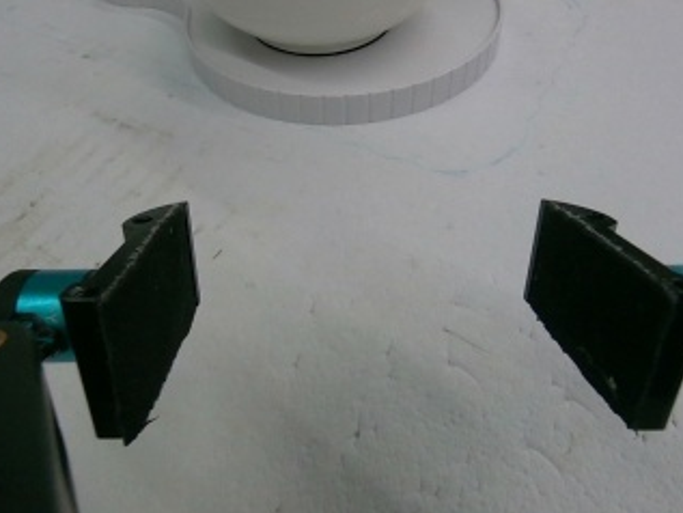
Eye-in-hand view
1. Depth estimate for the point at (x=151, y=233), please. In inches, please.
3.6
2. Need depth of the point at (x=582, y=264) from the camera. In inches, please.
3.7
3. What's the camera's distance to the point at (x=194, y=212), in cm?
17.9
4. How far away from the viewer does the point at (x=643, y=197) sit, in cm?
18.2
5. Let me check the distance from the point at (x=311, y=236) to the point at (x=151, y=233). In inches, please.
3.4
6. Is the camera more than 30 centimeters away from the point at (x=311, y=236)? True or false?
false
